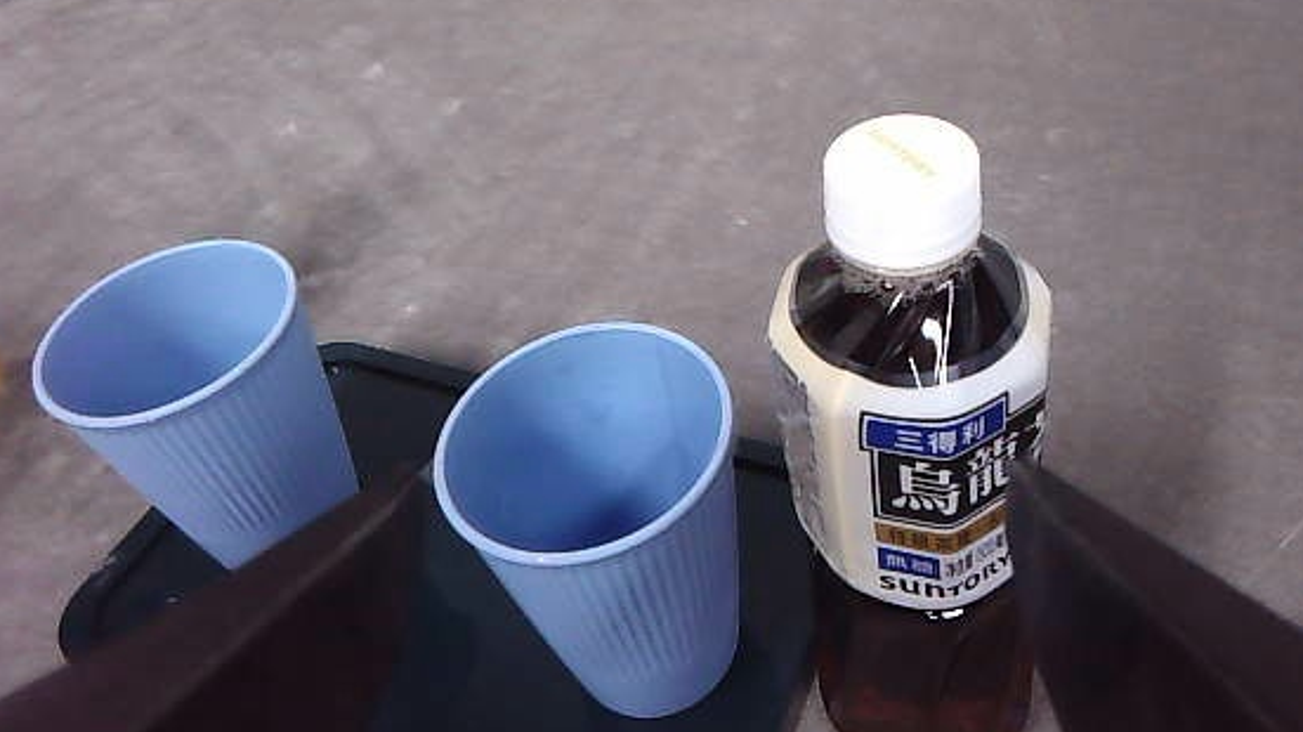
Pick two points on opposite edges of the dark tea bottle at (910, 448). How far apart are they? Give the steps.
Physical size ≈ 5.6 cm
Edge pixels: (784, 448), (1039, 448)
Size in pixels = 1039 - 784 = 255 px
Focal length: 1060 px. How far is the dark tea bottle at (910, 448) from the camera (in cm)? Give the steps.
Distance from the camera = focal length × physical size / size in pixels = 1060 × 5.6 / 255 = 23.3 cm
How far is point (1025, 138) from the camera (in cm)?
53.6
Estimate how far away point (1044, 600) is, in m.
0.109
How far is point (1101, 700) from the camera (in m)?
0.098
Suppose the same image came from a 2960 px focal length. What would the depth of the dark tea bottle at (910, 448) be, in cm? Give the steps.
Distance from the camera = focal length × physical size / size in pixels = 2960 × 5.6 / 255 = 65.0 cm
